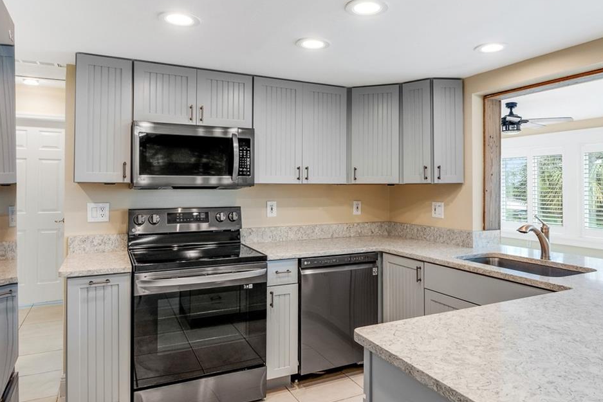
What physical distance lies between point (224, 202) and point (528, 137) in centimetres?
459

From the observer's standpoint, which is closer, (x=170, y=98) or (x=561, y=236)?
(x=170, y=98)

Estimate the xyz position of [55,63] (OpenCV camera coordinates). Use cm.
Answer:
(-165, -93, 304)

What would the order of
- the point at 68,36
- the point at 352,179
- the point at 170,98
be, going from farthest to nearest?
the point at 352,179 > the point at 170,98 > the point at 68,36

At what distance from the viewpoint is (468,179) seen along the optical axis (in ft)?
10.7

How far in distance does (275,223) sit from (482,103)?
1917 mm

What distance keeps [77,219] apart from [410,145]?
8.12 ft

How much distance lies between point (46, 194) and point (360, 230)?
10.9 feet

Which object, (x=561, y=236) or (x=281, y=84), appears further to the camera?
(x=561, y=236)

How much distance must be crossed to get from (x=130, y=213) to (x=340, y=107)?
5.97 feet

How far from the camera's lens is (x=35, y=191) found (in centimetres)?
473

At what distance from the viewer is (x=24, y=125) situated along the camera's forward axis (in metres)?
4.59

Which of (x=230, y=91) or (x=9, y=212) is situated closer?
(x=9, y=212)

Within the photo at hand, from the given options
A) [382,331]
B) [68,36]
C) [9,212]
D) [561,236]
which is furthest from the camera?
[561,236]

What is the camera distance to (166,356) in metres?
2.62

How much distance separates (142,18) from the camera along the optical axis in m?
2.21

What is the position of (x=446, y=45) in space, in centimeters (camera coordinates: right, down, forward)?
(87, -93, 249)

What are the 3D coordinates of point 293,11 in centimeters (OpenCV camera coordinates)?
(-3, -91, 207)

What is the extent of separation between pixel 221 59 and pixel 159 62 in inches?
17.0

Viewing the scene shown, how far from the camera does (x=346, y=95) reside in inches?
144

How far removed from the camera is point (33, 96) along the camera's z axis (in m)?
4.53

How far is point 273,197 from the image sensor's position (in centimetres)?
367

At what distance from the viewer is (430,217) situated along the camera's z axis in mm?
3639
